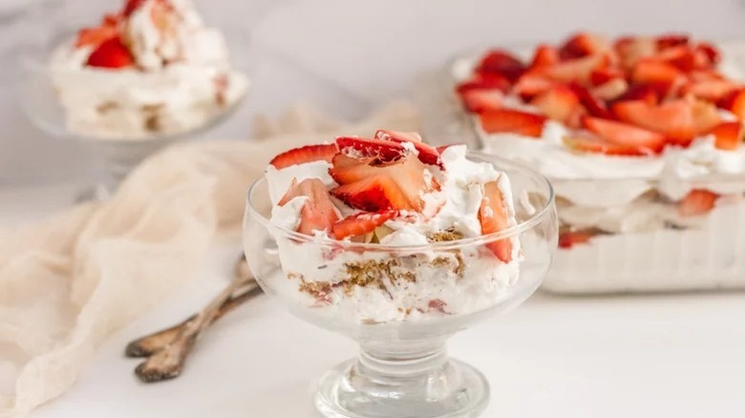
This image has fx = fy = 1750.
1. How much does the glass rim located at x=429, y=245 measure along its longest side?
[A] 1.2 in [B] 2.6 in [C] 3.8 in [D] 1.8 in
[C] 3.8 in
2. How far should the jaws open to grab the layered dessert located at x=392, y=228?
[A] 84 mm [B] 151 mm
[A] 84 mm
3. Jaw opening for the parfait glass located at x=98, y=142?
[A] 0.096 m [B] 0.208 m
[A] 0.096 m
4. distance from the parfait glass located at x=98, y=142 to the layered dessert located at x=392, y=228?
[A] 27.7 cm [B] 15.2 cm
[A] 27.7 cm
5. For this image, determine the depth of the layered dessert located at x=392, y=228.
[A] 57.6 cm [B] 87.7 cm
[A] 57.6 cm
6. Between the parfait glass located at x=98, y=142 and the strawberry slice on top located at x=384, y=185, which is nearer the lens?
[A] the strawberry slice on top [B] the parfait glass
[A] the strawberry slice on top
